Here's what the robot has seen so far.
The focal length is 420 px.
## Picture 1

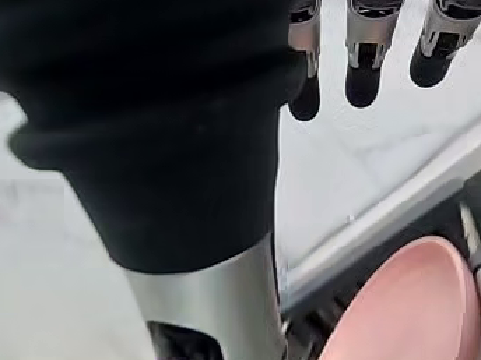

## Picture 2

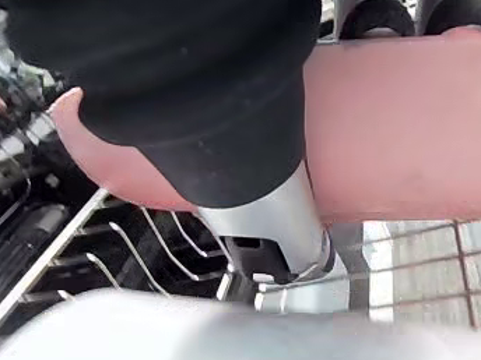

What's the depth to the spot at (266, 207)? About 86 millimeters
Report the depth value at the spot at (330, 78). About 92 millimeters
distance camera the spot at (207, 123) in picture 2 About 63 millimeters
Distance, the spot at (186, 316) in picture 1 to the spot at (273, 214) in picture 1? About 22 millimeters
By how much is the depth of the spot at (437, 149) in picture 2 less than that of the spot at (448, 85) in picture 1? 378 millimeters
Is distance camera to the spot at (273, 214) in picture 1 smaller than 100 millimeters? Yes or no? Yes
